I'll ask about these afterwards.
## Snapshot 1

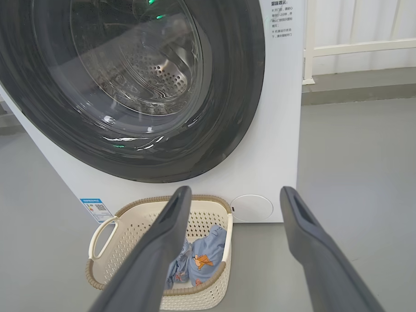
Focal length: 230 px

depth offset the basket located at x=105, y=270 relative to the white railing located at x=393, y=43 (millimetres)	-471
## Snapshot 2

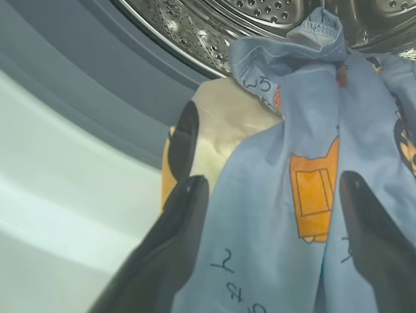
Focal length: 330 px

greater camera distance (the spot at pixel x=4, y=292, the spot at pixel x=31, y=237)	spot at pixel x=4, y=292
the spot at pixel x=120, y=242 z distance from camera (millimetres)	187
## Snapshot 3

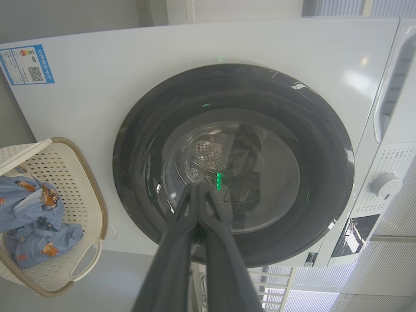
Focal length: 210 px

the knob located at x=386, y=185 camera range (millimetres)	405
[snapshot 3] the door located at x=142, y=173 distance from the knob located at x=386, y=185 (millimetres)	469
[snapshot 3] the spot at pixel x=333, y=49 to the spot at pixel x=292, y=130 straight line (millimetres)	134
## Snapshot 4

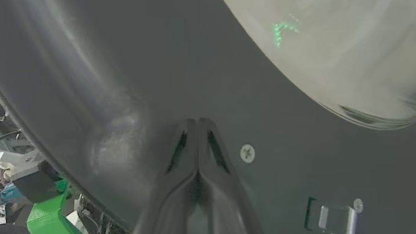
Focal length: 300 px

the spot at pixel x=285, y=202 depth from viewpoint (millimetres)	131
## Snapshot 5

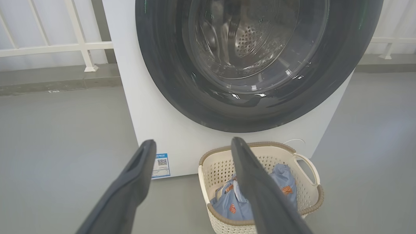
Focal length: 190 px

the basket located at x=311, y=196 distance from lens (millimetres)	473
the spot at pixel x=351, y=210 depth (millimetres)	550
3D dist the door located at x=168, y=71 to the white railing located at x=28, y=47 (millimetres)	1036
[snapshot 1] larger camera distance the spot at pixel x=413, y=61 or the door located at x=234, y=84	spot at pixel x=413, y=61
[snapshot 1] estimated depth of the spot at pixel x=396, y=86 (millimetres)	950
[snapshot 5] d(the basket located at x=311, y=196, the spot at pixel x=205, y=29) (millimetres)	459
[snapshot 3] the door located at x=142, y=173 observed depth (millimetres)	419
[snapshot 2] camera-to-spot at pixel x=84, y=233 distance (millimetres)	184
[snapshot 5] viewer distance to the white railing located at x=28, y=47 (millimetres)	897
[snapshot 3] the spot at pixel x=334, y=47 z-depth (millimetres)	302
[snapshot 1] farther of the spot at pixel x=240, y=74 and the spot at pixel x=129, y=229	spot at pixel x=129, y=229
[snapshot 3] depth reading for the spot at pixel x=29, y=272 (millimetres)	408
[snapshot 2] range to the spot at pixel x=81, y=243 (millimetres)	188
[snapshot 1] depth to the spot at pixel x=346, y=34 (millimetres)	1002
